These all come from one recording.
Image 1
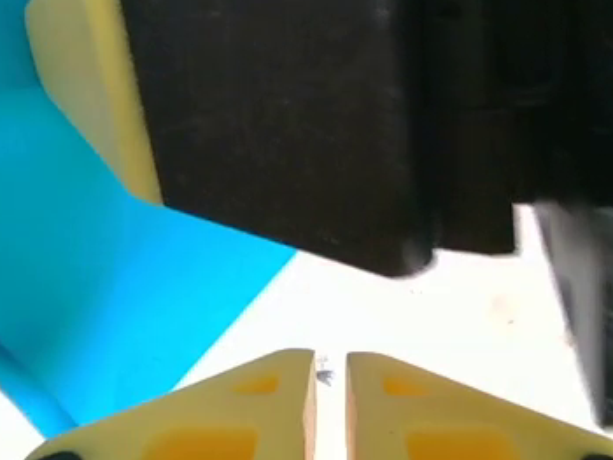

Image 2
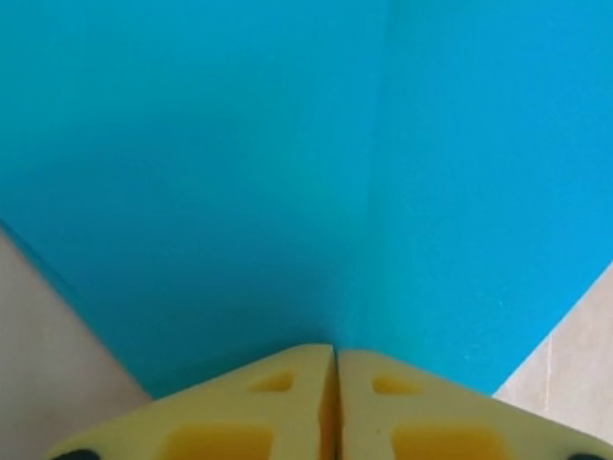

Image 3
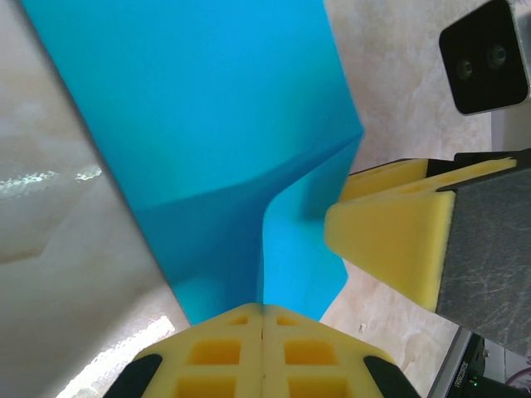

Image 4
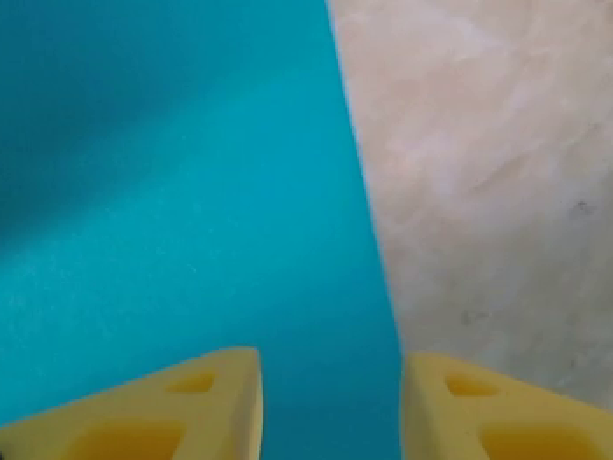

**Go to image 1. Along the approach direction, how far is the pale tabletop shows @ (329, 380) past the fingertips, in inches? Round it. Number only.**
2

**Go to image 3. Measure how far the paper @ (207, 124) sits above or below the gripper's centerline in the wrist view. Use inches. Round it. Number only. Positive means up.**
2

